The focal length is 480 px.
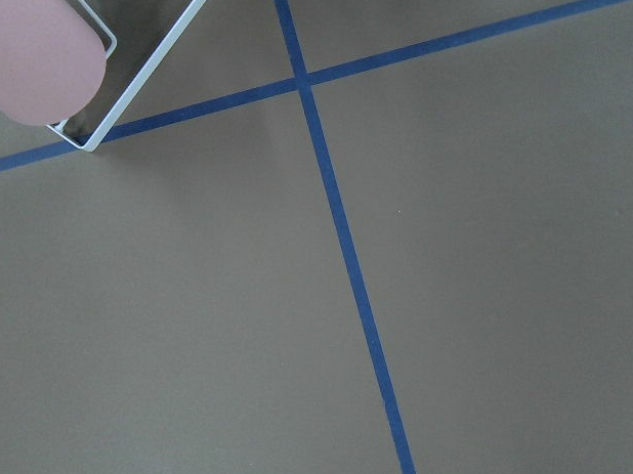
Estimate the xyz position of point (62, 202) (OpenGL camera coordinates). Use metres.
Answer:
(-0.193, 0.026, -0.361)

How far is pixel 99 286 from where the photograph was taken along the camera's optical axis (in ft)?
1.187

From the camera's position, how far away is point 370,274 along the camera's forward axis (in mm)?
363

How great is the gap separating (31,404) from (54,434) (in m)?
0.029

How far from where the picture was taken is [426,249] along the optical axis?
0.363m

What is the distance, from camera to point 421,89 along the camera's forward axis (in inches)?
14.24

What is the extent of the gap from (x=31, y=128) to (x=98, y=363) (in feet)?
0.613

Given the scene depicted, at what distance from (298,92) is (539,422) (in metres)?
0.311

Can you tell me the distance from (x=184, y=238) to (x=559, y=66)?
1.027ft

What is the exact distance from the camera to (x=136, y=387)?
36.3 cm

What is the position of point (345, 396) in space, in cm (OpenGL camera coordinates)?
(2.2, -12.2, -36.3)

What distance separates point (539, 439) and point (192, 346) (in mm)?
275

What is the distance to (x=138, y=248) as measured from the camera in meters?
0.362

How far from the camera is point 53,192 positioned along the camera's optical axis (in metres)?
0.361

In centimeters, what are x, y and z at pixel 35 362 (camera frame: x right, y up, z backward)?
(-21.5, -9.6, -36.2)

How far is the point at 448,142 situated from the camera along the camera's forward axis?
1.188 feet

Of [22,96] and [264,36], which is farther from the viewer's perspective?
[264,36]

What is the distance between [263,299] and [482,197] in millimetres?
184

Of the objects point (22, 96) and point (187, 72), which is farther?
point (187, 72)

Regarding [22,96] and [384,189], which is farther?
[384,189]

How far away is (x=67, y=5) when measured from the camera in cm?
27.1
